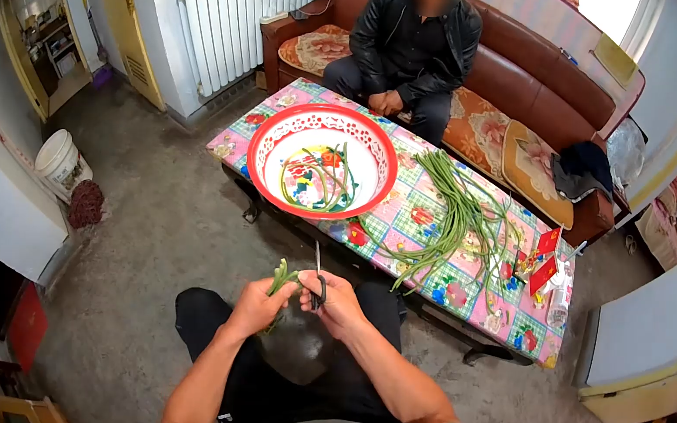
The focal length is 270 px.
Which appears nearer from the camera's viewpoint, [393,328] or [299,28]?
[393,328]

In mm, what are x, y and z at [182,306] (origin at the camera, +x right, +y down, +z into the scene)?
(-364, 227, 521)

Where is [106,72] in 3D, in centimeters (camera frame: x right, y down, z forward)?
(-189.7, -111.4, 132.3)

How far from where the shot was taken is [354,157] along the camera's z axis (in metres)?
0.723

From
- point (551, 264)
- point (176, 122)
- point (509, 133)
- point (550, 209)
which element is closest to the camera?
point (551, 264)

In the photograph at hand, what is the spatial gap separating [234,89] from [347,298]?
1.594 metres

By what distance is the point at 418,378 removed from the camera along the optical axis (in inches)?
14.58

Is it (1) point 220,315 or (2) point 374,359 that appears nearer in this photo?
(2) point 374,359

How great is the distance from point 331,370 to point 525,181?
106.0 centimetres

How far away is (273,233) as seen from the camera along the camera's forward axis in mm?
1152

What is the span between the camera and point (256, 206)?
3.517 feet

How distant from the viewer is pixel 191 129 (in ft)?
4.451

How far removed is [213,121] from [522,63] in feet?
5.910

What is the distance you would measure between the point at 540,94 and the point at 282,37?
153.3 cm

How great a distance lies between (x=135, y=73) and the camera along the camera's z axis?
1.219m

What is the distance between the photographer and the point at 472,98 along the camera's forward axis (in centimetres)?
124.4

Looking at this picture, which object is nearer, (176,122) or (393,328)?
(393,328)

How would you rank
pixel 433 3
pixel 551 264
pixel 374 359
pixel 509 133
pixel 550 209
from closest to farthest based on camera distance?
pixel 374 359
pixel 551 264
pixel 433 3
pixel 550 209
pixel 509 133

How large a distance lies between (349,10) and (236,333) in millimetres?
1590

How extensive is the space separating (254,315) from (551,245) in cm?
75.1

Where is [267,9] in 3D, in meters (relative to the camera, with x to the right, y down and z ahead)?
(-0.384, -1.081, 1.097)

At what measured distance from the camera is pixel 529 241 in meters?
0.700

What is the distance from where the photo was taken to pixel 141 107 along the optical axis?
1.328m
